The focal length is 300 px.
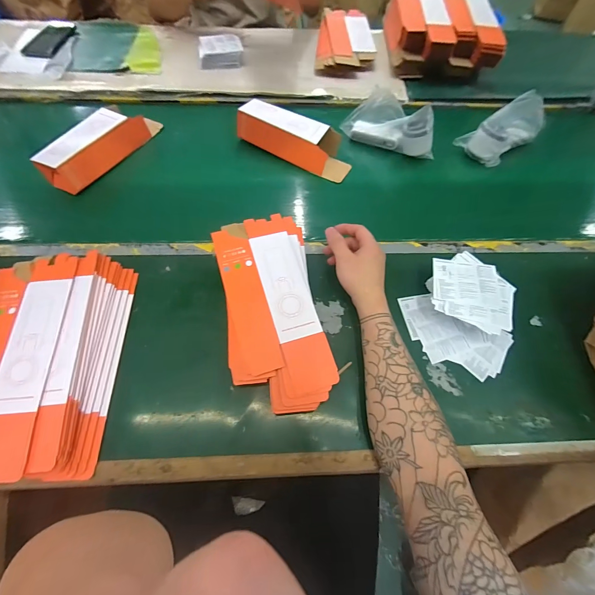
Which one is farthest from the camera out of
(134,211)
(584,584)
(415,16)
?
(415,16)

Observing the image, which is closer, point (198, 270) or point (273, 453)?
point (273, 453)

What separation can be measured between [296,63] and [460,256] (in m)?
0.655

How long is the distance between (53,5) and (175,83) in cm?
117.2

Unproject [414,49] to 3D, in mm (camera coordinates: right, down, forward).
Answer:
(287, -611, 751)

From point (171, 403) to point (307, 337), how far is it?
0.206m

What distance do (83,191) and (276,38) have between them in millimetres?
658

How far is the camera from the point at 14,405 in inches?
14.01

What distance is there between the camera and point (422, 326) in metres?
0.468

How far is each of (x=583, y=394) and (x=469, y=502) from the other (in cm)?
29.2

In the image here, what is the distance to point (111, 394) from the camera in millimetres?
412

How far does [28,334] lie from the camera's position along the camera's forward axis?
0.396 metres

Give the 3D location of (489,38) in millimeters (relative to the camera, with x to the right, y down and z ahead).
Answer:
(435, -589, 692)

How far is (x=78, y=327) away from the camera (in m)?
0.407

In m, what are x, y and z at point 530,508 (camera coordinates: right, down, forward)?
(0.588, 0.533, 0.770)

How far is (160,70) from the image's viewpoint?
73.1cm

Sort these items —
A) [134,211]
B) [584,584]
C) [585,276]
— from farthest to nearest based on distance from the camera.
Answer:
[134,211]
[585,276]
[584,584]

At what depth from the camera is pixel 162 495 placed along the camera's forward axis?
0.481 m

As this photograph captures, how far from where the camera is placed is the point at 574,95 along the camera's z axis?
0.797m

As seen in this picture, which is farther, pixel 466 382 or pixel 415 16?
pixel 415 16

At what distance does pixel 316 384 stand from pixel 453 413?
7.73 inches

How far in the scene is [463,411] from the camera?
0.419m

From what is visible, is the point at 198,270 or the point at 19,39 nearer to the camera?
the point at 198,270
